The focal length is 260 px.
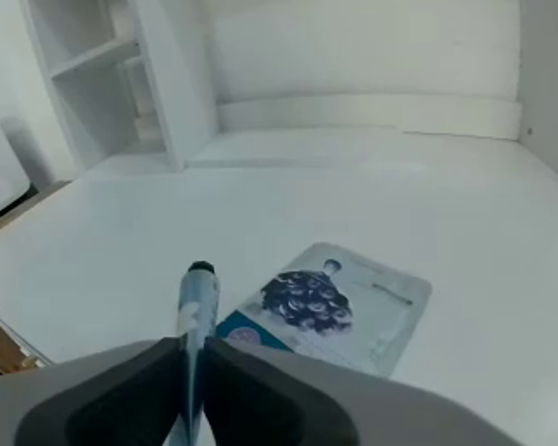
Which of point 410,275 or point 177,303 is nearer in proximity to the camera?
point 177,303

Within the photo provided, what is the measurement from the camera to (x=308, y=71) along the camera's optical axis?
20.95 inches

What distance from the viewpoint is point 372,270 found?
239 mm

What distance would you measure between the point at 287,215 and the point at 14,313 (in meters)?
0.33

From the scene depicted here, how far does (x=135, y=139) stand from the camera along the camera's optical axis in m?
0.66

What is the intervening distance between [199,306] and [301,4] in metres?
0.59

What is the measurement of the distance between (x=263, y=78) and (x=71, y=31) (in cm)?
46.7

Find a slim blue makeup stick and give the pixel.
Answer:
[192, 327]

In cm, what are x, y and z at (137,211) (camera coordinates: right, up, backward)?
(-20.4, 1.5, -34.2)

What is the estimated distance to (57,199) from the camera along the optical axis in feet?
1.31

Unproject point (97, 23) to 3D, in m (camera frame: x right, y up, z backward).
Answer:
(-0.417, 0.517, -0.444)

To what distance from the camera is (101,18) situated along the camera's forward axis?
0.45m

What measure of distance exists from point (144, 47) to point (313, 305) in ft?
1.39

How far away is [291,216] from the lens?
31.4cm

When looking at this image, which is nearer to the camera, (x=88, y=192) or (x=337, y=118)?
(x=88, y=192)

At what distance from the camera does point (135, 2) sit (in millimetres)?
279

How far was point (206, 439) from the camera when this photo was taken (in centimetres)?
13.5

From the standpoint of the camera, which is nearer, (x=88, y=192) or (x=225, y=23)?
(x=88, y=192)
